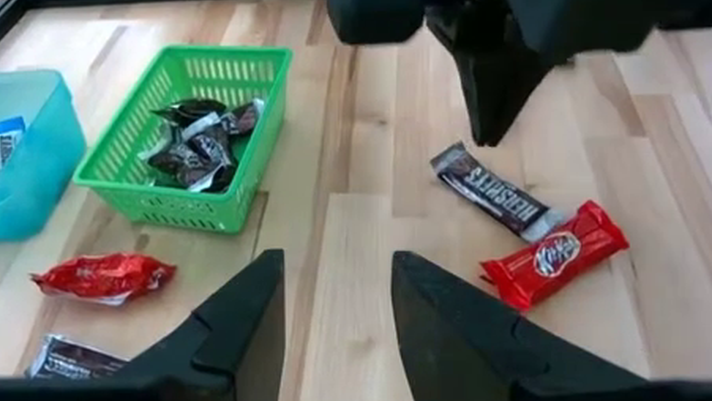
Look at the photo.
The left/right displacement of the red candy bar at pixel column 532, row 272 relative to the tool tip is 126 millimeters to the right.
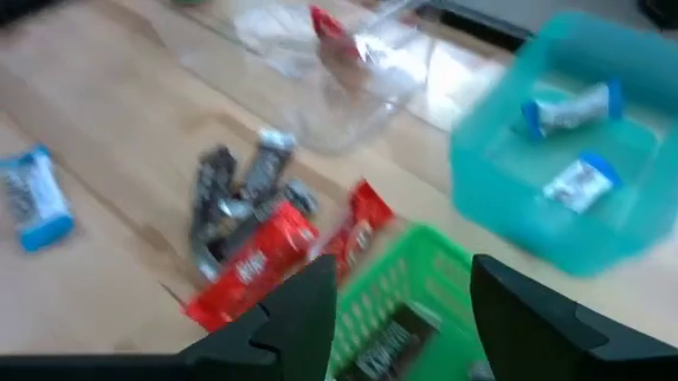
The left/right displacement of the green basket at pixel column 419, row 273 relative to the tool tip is 14 millimeters to the right.
